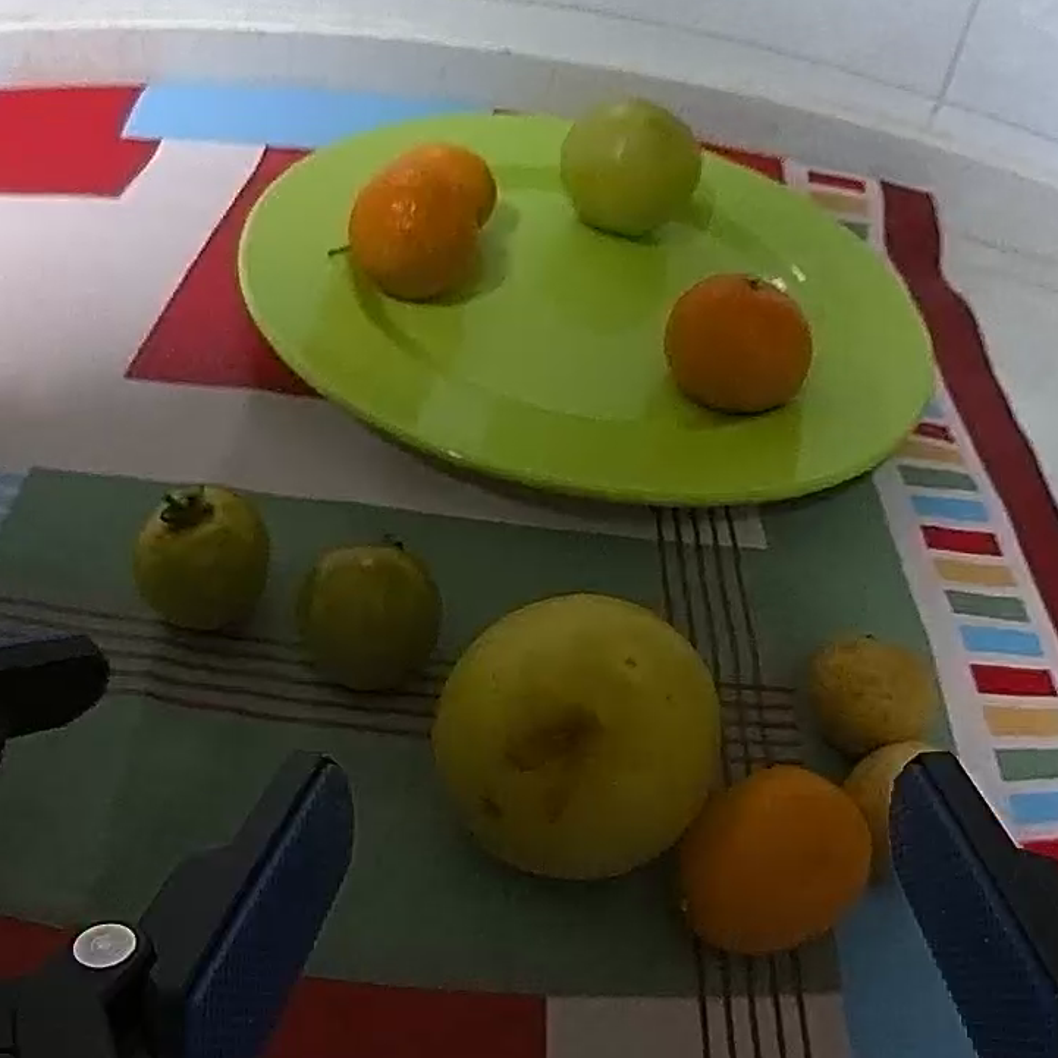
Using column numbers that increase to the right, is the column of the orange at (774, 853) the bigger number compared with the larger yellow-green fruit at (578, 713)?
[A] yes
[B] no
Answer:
A
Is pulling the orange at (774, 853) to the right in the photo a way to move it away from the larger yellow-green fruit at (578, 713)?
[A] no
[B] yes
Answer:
B
